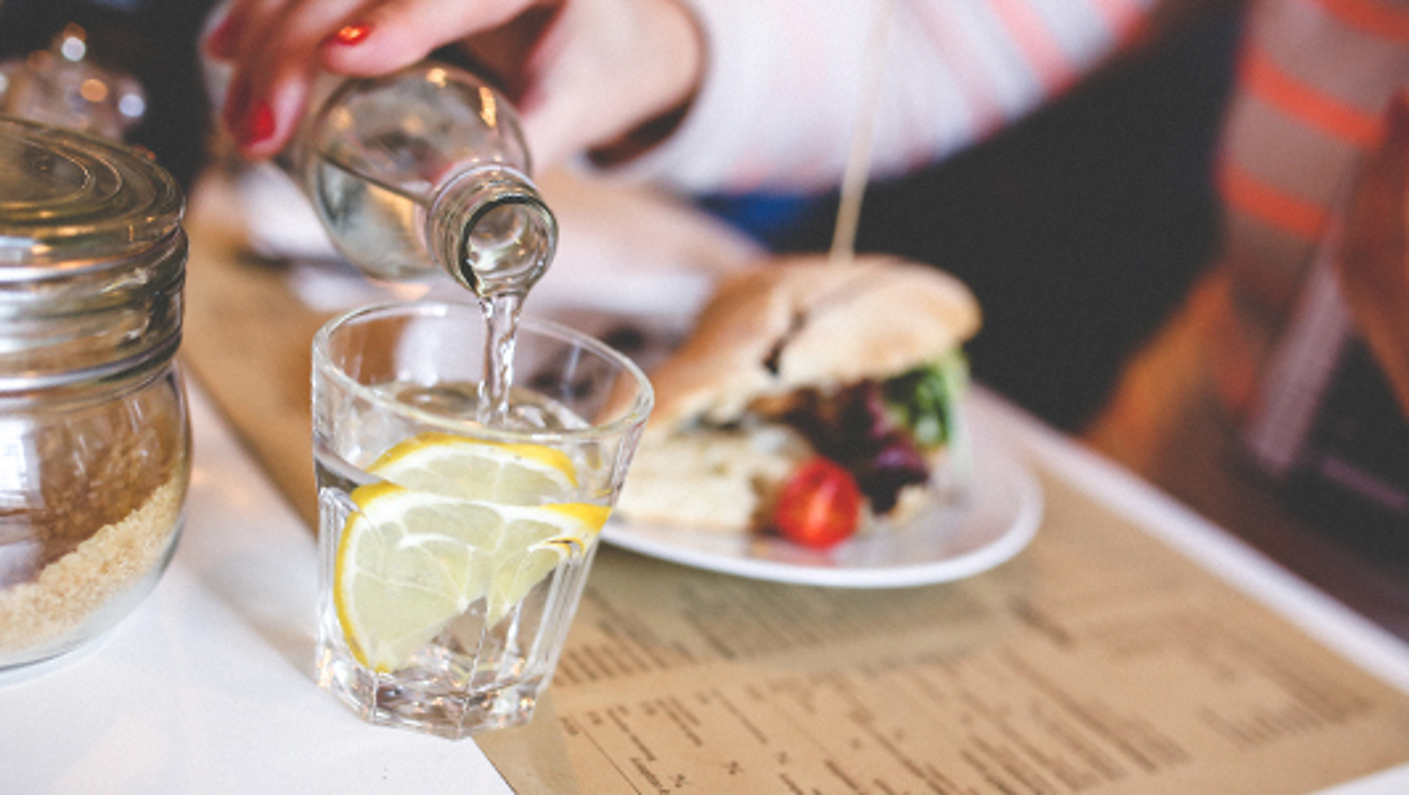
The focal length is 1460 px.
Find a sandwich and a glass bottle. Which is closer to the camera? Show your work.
Sandwich: at (809, 401), depth ≈ 54.2 cm
Glass bottle: at (425, 178), depth ≈ 37.0 cm
Compare the depths: 37.0 < 54.2
Closer: glass bottle
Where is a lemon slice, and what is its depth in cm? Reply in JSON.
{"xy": [440, 563], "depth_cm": 32.5}
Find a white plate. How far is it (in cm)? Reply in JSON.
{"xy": [877, 555], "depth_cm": 45.0}
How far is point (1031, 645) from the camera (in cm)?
43.7
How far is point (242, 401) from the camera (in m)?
0.459
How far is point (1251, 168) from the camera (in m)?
0.701
